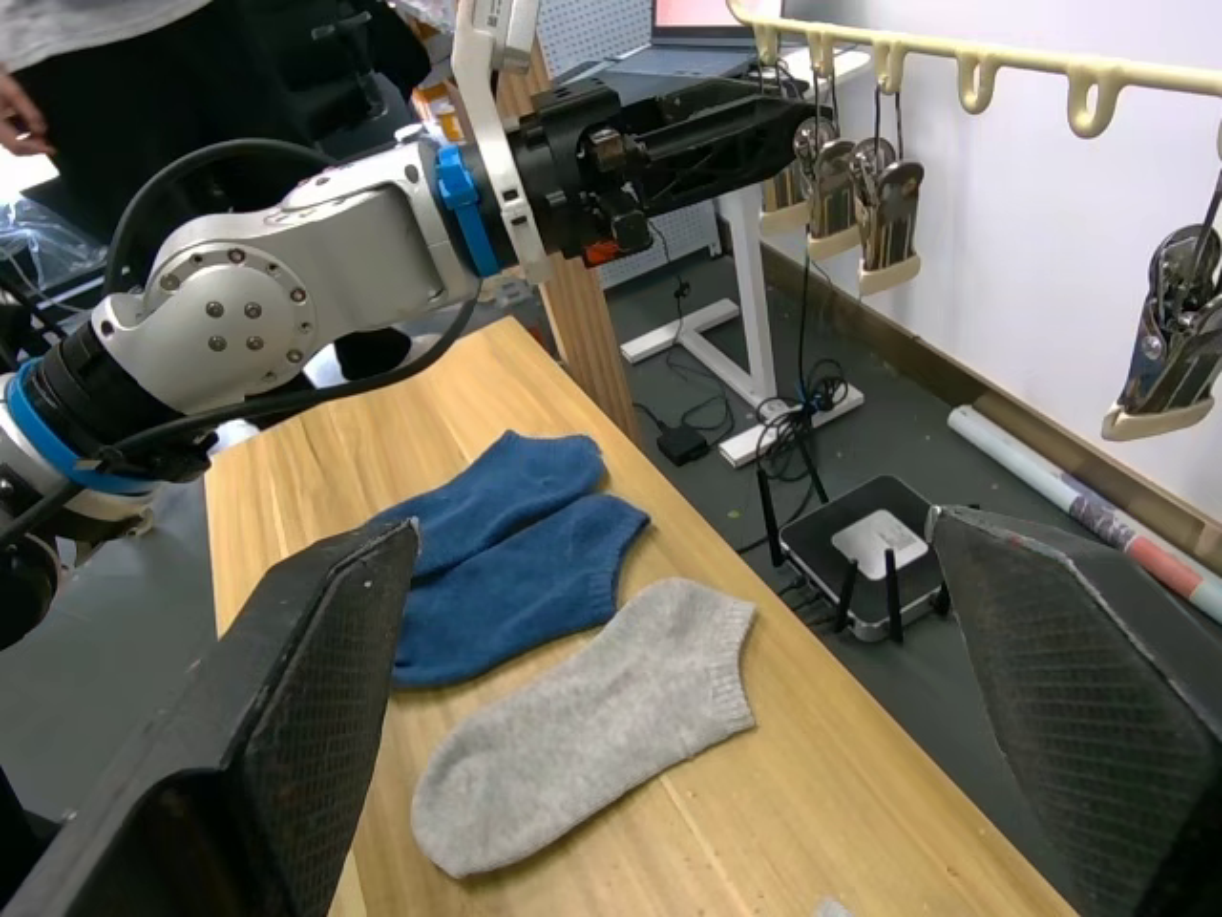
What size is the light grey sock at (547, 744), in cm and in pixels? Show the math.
Real size ≈ 18.2 cm
Endpoints: (413, 823), (746, 629)
Size in the image = √((746 − 413)² + (823 − 629)²) = 385 px
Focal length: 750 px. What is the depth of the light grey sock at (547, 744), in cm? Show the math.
Depth = focal length × real size / size in the image = 750 × 18.2 / 385 = 35.5 cm
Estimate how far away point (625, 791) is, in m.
0.336
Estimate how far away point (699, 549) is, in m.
0.432
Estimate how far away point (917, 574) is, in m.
1.045
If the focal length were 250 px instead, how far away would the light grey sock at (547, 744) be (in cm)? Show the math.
Depth = focal length × real size / size in the image = 250 × 18.2 / 385 = 11.8 cm
